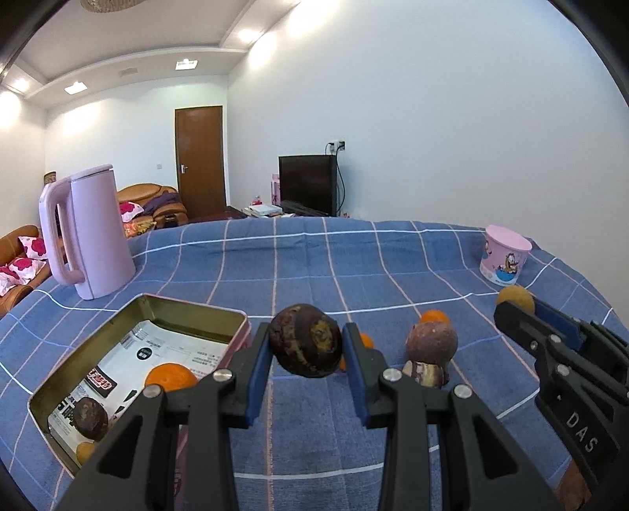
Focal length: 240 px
- nearer to lens (point (410, 75) / point (139, 321)): point (139, 321)
- point (396, 129)–point (161, 97) distance: 396.7 centimeters
- point (340, 379) distance to camera: 19.2 centimeters
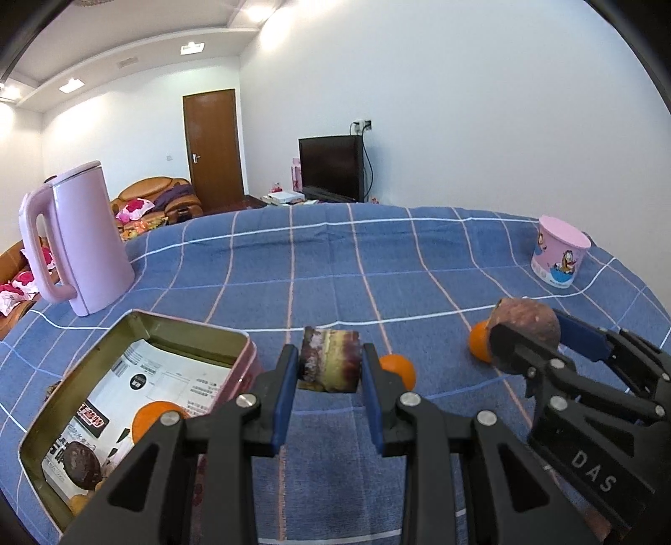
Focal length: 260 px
- nearer to lens (point (306, 137) / point (379, 411)): point (379, 411)
- point (267, 133)–point (240, 146) distance: 121.5 centimeters
- point (240, 146) distance to camera: 363.6 centimeters
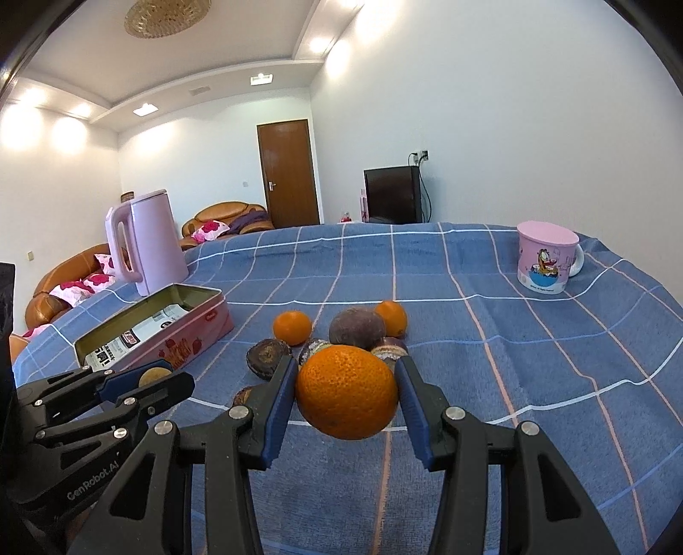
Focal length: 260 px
- nearer to lens (point (347, 188) / point (528, 124)): point (528, 124)
- point (394, 291)–point (258, 416) distance: 29.2 centimeters
- point (389, 90) distance to camera: 160.2 centimeters
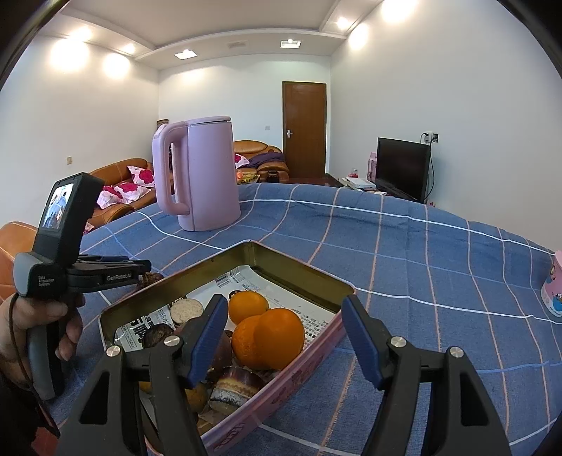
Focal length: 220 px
- nearer to lens (point (278, 274) / point (357, 383)): point (357, 383)
- point (374, 217)–point (357, 383) distance: 28.3 centimeters
- point (268, 169) distance to camera: 315.8 centimeters
